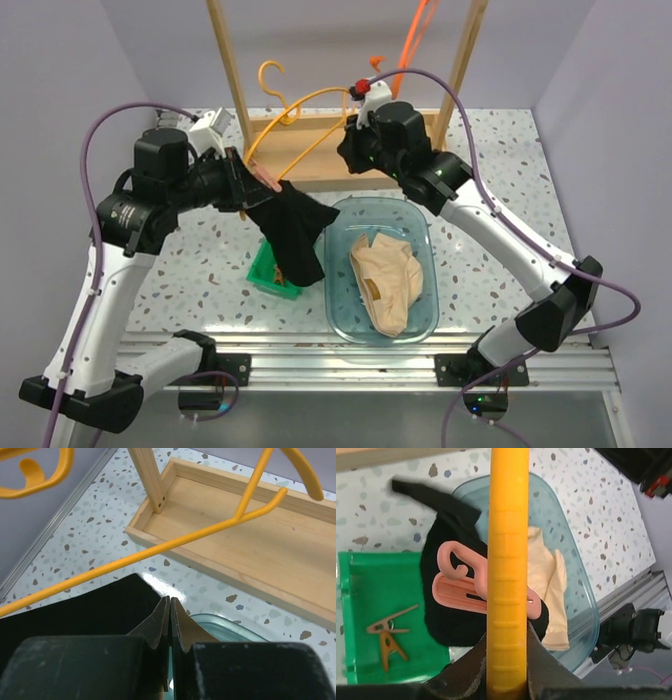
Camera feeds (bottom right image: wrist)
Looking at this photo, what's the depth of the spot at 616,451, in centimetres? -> 21 centimetres, roughly.
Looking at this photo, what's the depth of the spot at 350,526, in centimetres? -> 43 centimetres, roughly.
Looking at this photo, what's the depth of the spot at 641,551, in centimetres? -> 78 centimetres, roughly.
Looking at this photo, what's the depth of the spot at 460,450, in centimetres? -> 53 centimetres, roughly.
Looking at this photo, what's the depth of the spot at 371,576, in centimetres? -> 43 centimetres, roughly.
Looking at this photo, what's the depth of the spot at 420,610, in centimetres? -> 45 centimetres, roughly.
